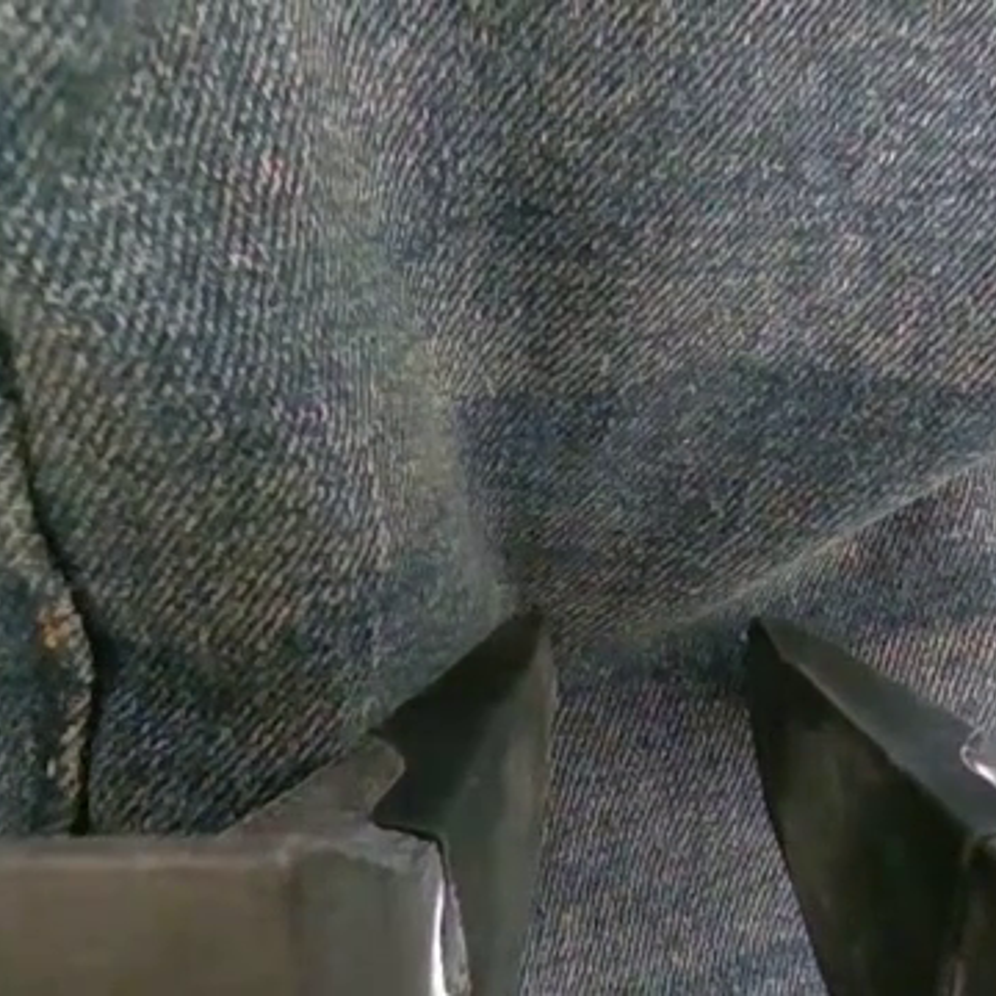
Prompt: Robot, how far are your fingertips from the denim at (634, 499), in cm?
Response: 2.1 cm.

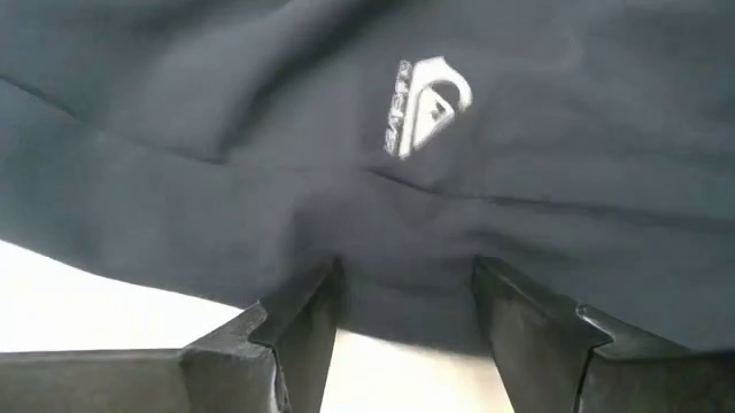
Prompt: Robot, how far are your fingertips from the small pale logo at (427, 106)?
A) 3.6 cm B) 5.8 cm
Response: B

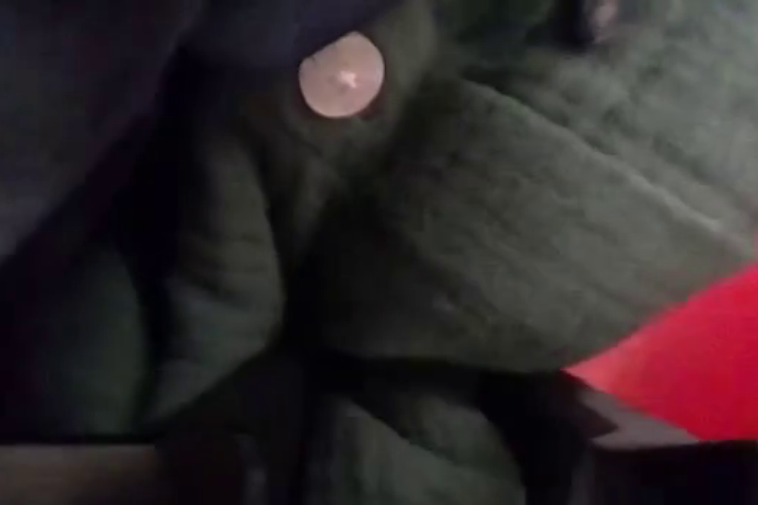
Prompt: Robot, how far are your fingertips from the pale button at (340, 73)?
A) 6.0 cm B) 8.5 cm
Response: A

